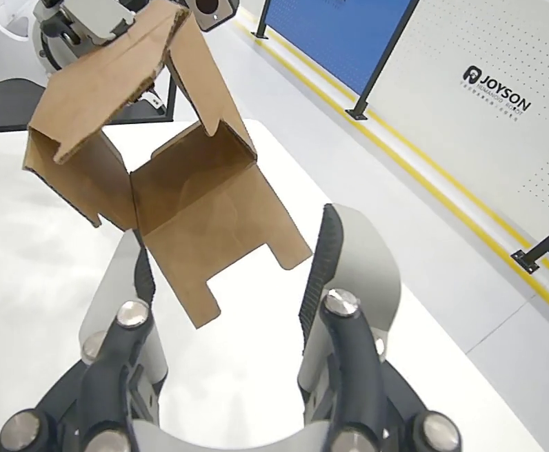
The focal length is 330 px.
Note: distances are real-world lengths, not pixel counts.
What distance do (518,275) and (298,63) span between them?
174.0 centimetres

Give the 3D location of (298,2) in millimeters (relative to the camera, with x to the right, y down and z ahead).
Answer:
(162, -1476, 2169)

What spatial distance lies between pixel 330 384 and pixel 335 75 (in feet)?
7.528

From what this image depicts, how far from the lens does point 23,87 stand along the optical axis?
2.698 ft

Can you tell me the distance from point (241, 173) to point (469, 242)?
5.858ft

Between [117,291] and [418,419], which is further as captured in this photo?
[117,291]

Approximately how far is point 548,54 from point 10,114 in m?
1.967

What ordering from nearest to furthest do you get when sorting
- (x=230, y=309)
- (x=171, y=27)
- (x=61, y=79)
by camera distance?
(x=171, y=27) → (x=61, y=79) → (x=230, y=309)

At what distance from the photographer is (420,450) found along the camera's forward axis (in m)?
0.066

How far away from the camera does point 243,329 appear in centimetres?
44.4

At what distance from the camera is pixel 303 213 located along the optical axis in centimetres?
61.4

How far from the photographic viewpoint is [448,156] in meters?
1.804

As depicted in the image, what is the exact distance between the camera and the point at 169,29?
0.425 ft

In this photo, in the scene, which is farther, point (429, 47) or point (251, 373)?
point (429, 47)

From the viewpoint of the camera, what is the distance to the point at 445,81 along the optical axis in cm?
170.1

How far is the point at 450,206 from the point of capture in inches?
67.94

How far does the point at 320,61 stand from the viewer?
216.7cm

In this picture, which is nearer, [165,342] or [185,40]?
[185,40]

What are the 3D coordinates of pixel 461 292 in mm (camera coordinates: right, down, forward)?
(775, 288, 1464)

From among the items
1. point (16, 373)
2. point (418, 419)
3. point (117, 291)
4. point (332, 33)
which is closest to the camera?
point (418, 419)

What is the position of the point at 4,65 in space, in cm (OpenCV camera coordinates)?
(-24.2, -14.2, 26.9)

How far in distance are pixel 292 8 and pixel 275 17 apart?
0.161 m

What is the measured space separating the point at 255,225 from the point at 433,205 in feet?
5.850
